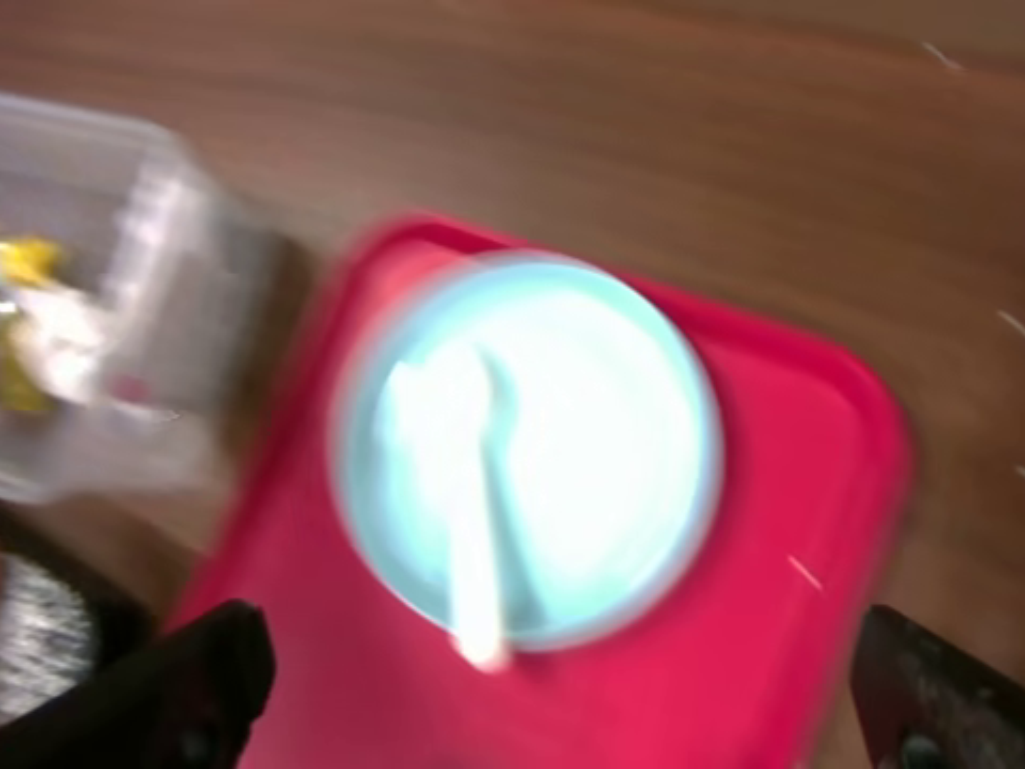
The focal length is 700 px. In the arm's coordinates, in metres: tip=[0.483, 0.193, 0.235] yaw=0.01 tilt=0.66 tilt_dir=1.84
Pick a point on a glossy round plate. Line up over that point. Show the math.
Glossy round plate: pixel (601, 456)
Spot straight below the gripper: (653, 564)
Offset right in the picture ≈ -0.024 m
Offset up in the picture ≈ 0.050 m
Picture right, in the arm's axes = (cos(yaw), sin(yaw)) = (cos(0.01), sin(0.01)) = (1.000, 0.010)
Picture up, in the arm's axes = (-sin(yaw), cos(yaw)) = (-0.010, 1.000)
Move = offset right · picture right + offset up · picture up = -0.024 · (1.000, 0.010) + 0.050 · (-0.010, 1.000) = (-0.025, 0.050) m
New position = tip + move = (0.483, 0.193) + (-0.025, 0.050) = (0.458, 0.243) m
Length of the move = √((-0.025)² + 0.050²) = 0.056 m
Lined up before the move (within 0.02 m)? 0.056 ≥ 0.02, so no
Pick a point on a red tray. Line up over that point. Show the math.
Red tray: pixel (701, 691)
Spot straight below the gripper: (653, 564)
Offset right in the picture ≈ 0.020 m
Offset up in the picture ≈ -0.056 m
Picture right, in the arm's axes = (cos(yaw), sin(yaw)) = (cos(0.01), sin(0.01)) = (1.000, 0.010)
Picture up, in the arm's axes = (-sin(yaw), cos(yaw)) = (-0.010, 1.000)
Move = offset right · picture right + offset up · picture up = 0.020 · (1.000, 0.010) + (-0.056) · (-0.010, 1.000) = (0.021, -0.056) m
New position = tip + move = (0.483, 0.193) + (0.021, -0.056) = (0.504, 0.137) m
Length of the move = √(0.021² + (-0.056)²) = 0.060 m
Lined up before the move (within 0.02 m)? 0.060 ≥ 0.02, so no
